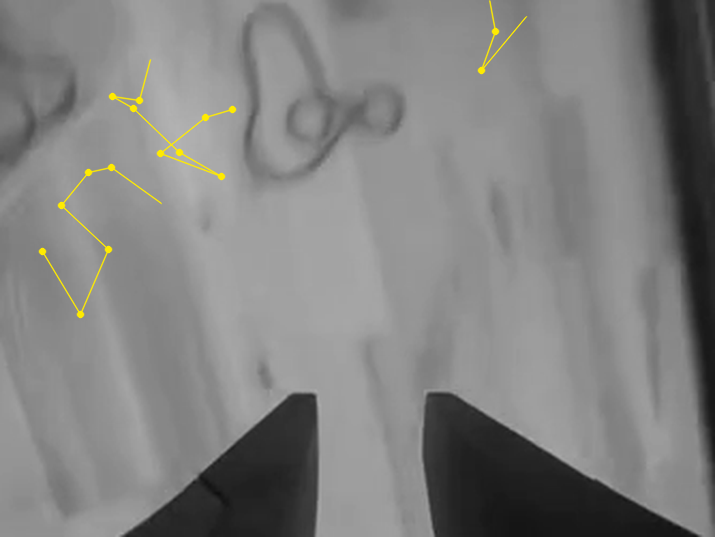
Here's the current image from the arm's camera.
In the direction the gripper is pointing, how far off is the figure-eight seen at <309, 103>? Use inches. 9.4
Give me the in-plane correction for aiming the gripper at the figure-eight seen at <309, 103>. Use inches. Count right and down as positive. [-0.4, -1.1]
